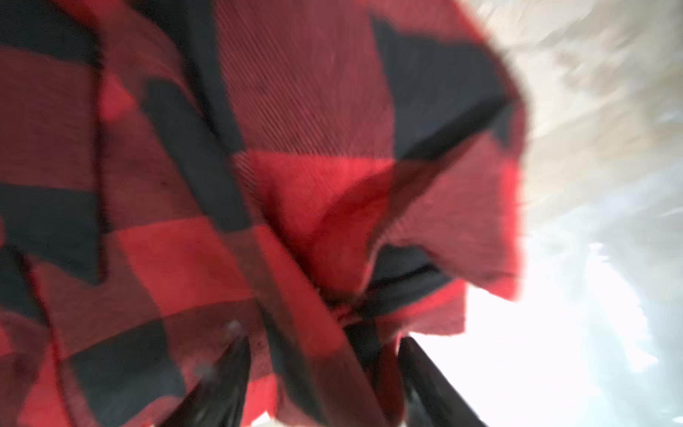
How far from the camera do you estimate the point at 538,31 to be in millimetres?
152

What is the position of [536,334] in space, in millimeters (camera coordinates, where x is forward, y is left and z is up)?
(178, -132, -77)

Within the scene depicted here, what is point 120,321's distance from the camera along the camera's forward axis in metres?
0.10

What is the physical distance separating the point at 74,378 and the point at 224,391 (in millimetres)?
89

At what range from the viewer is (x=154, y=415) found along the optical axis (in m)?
0.11

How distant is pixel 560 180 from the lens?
6.45 inches

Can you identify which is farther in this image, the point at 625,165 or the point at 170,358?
the point at 625,165

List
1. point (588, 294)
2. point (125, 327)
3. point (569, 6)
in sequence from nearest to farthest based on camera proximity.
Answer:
point (125, 327) < point (569, 6) < point (588, 294)

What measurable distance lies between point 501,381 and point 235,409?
19.0cm

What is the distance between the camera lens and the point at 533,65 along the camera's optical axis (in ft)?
0.51

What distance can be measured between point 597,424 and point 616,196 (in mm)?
150

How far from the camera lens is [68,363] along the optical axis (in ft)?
0.32

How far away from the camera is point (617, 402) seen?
0.603 ft

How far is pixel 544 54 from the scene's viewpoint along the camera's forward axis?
0.15 m

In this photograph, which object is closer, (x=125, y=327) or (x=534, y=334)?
(x=125, y=327)

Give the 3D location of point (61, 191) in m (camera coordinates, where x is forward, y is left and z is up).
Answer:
(0.077, 0.092, 0.007)
